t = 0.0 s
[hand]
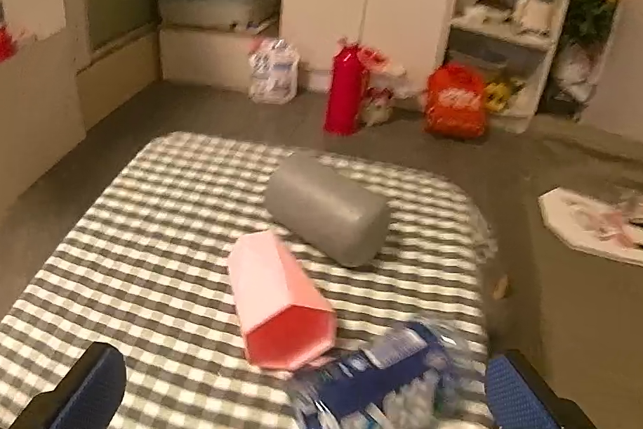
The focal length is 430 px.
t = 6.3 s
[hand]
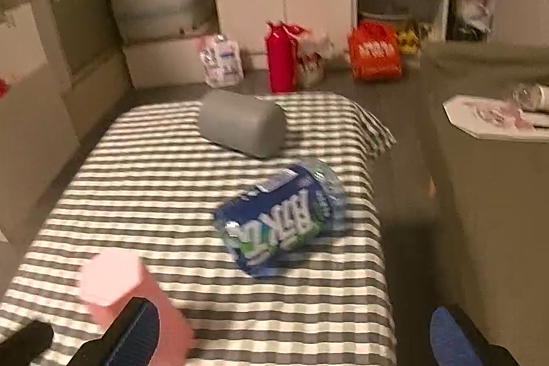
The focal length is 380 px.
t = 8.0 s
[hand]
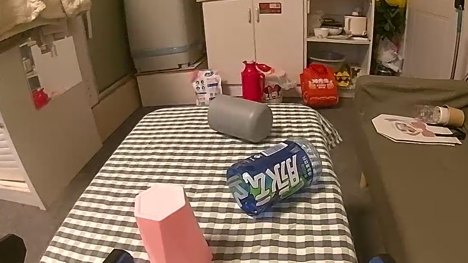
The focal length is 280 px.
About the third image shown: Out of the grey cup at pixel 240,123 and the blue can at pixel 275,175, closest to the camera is the blue can.
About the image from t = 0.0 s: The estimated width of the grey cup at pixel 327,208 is 6.8 cm.
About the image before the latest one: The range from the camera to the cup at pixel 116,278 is 22.8 cm.
